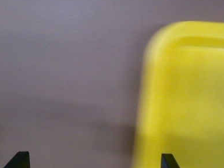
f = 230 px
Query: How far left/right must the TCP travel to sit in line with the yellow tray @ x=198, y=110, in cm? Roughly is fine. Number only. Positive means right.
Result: 11
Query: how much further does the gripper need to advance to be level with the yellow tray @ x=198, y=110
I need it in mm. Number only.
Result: 88
